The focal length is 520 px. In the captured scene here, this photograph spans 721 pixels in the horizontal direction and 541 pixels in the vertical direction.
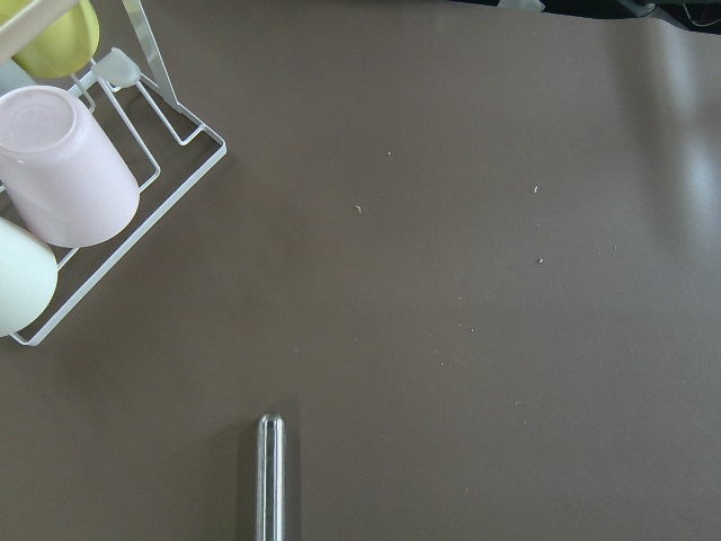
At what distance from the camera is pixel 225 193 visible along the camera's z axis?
46.2cm

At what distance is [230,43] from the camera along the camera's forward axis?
19.48 inches

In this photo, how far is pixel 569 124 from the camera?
0.534 m

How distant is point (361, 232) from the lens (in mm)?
473

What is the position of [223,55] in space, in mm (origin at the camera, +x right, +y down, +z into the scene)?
(-129, -204, 491)

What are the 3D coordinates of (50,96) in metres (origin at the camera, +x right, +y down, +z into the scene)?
(-0.175, -0.100, 0.294)

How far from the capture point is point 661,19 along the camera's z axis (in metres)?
0.583

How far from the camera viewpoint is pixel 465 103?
0.520 meters

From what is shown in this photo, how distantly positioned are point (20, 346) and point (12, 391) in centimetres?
3.4

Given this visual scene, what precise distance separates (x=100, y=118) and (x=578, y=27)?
49.1 centimetres

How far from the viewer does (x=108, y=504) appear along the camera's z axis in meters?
0.393

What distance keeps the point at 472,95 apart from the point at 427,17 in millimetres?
95

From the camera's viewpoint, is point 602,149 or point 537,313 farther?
point 602,149

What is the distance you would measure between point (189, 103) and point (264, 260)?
0.531ft

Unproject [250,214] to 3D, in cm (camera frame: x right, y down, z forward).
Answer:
(-9.7, -5.2, 46.1)

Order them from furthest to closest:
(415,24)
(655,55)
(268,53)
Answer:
(655,55)
(415,24)
(268,53)

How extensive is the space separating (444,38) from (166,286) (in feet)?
1.196

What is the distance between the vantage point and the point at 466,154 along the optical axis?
507mm

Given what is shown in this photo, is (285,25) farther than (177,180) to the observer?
Yes

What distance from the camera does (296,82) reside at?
1.629 feet

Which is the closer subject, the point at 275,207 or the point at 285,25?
the point at 275,207

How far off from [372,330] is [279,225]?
4.84 inches

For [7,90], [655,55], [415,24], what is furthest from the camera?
[655,55]
